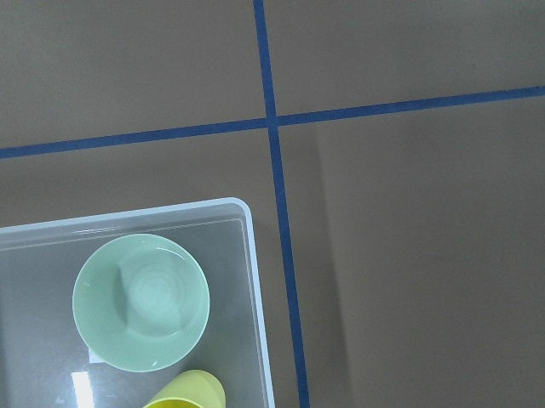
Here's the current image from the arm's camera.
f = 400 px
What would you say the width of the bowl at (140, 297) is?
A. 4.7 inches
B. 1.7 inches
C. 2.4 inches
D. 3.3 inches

A.

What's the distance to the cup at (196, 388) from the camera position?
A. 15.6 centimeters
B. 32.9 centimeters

B.

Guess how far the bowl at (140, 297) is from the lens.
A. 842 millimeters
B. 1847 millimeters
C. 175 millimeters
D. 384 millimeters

D.

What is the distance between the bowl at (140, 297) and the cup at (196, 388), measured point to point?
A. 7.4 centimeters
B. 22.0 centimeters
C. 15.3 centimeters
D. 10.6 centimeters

D.

